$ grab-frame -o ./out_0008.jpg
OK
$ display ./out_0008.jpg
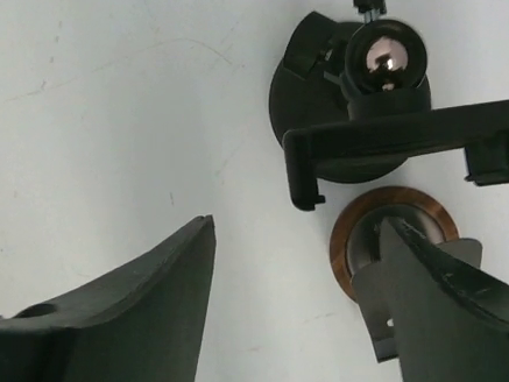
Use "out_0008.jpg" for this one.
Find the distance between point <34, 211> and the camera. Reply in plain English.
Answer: Close to 359 mm.
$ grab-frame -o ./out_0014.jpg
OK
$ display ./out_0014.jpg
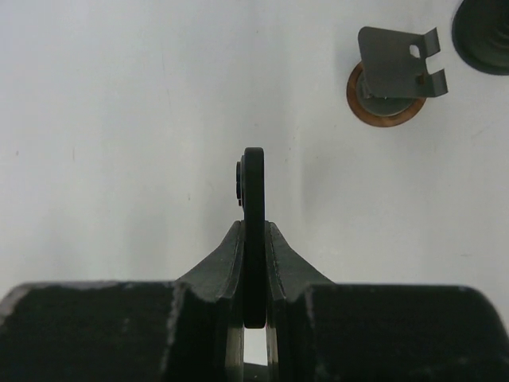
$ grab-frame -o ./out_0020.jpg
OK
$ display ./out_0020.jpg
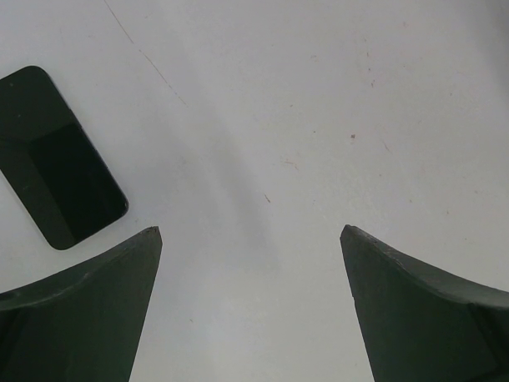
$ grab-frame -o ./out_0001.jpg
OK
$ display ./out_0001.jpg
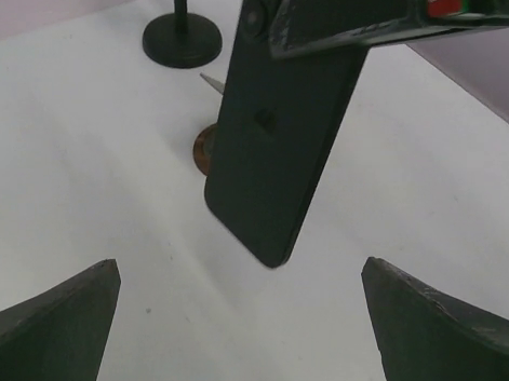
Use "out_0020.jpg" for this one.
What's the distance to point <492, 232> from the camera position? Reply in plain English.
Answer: 333 mm.
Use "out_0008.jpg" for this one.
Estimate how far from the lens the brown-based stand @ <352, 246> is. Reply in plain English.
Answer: I'd say 318 mm.
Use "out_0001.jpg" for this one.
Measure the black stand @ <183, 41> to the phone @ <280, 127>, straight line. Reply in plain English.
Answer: About 444 mm apart.
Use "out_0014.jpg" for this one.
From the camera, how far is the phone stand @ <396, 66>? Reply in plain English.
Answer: Maybe 299 mm.
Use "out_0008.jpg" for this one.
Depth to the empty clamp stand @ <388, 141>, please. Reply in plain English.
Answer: Depth: 159 mm.
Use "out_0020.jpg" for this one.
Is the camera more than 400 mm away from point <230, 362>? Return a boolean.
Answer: false
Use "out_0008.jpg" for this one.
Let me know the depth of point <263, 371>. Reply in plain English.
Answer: About 350 mm from the camera.
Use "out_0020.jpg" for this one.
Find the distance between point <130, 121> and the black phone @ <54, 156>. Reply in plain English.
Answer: Best guess: 68 mm.
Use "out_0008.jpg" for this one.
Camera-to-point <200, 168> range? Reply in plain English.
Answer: Estimated at 338 mm.
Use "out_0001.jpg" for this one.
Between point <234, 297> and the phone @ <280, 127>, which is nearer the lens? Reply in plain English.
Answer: The phone @ <280, 127>, by the look of it.
